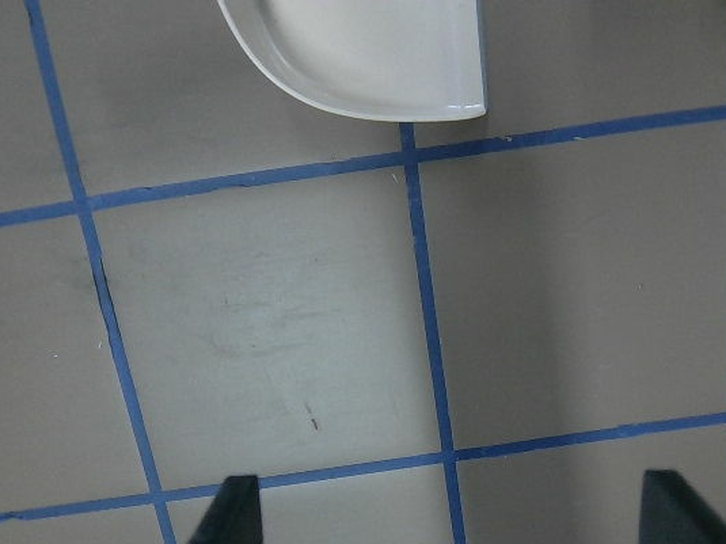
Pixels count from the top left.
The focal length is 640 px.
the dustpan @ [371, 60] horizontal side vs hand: left
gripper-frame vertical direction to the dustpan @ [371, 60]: up
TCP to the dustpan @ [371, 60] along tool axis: 12.5 in
